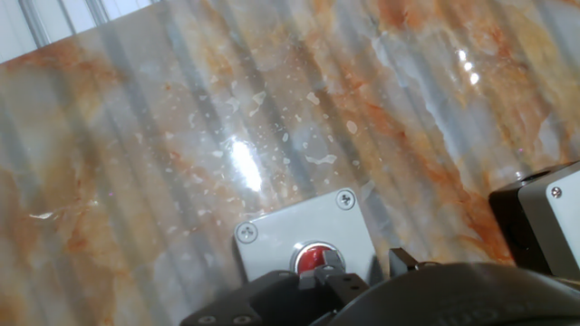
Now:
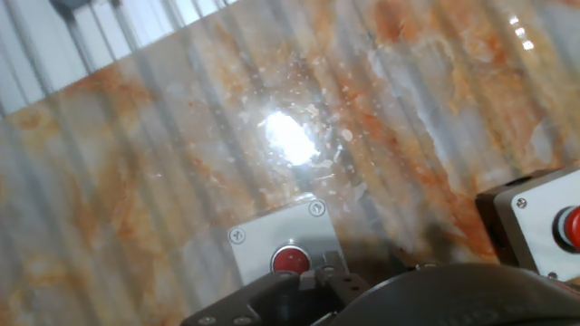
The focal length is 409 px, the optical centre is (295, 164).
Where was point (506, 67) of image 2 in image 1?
[510, 60]
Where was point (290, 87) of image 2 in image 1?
[287, 72]
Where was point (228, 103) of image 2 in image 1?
[215, 88]
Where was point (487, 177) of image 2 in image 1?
[499, 175]
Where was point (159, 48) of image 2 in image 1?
[131, 21]
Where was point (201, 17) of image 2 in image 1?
out of view
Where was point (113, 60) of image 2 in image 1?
[73, 33]
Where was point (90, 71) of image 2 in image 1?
[40, 45]
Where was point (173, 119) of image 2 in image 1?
[146, 103]
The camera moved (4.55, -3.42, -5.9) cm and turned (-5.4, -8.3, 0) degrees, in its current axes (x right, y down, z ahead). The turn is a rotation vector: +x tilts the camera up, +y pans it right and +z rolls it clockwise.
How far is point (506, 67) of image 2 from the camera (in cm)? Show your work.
Match in image 1: (510, 60)
Lens distortion: small
With the camera's turn undone = (510, 60) rotated by (5.4, 8.3, 0) degrees = (601, 5)
Parallax in x = 601 − 506 = 95 px
Pixels from centre = 601 − 295 = 306 px
Depth = (focal length × move right − pixels from centre × move ahead) / parallax = (409 × 4.55 − 306 × (-5.9)) / 95 = (1860.95 − (-1805.4)) / 95 = 3666.35 / 95 = 38.6 cm
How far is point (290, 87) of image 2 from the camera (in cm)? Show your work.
Match in image 1: (287, 72)
Lens distortion: small
With the camera's turn undone = (287, 72) rotated by (5.4, 8.3, 0) degrees = (347, 30)
Parallax in x = 347 − 290 = 57 px
Pixels from centre = 347 − 295 = 52 px
Depth = (focal length × move right − pixels from centre × move ahead) / parallax = (409 × 4.55 − 52 × (-5.9)) / 57 = (1860.95 − (-306.8)) / 57 = 2167.75 / 57 = 38.0 cm
